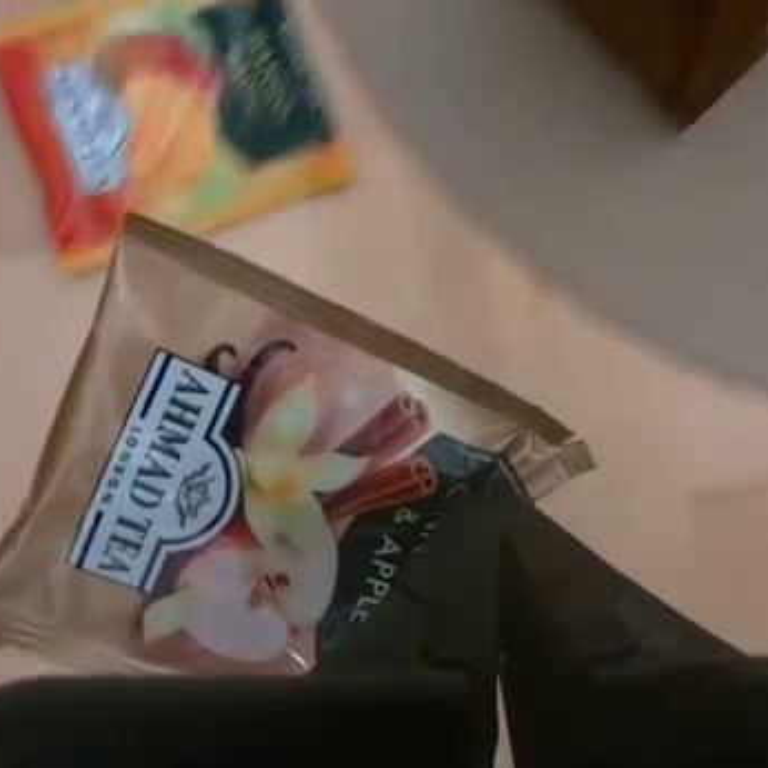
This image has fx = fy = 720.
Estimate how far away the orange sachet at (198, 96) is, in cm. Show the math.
Physical size ≈ 7.2 cm
Endpoints: (27, 155), (305, 60)
Size in pixels = sqrt((305 - 27)^2 + (155 - 60)^2) = 294 px
Distance from the camera = focal length * physical size / size in pixels = 720 * 7.2 / 294 = 17.6 cm
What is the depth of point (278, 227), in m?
0.184
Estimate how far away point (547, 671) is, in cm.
7.3
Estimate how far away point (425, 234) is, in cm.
18.7
